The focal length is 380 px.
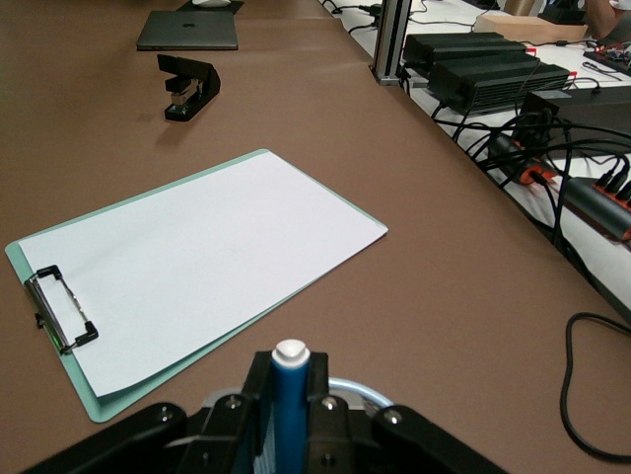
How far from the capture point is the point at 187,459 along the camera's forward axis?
8.8 centimetres

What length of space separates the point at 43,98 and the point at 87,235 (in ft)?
1.25

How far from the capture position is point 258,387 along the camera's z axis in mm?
130

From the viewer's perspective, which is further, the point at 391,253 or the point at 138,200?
the point at 138,200

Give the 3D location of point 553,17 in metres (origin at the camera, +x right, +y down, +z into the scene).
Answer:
(0.683, -0.641, 1.095)

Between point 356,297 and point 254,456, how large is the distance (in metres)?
0.23

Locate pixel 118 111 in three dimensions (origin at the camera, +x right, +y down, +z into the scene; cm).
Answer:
(-30.9, -19.8, 58.7)

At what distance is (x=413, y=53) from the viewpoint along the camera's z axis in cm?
82.5

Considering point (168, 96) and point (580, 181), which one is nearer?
point (580, 181)

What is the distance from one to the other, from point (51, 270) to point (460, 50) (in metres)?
0.81

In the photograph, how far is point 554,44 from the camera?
1092mm

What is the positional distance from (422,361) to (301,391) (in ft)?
0.59

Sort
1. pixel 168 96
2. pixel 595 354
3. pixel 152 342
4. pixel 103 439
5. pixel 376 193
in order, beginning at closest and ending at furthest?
pixel 103 439 < pixel 152 342 < pixel 595 354 < pixel 376 193 < pixel 168 96

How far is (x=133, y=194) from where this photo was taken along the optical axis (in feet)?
1.42

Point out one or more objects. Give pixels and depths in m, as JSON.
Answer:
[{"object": "blue marker", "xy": [288, 405], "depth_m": 0.148}]

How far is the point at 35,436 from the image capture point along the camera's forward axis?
23.9 cm

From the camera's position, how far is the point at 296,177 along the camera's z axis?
0.48 meters

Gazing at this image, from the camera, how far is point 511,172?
1.719 feet
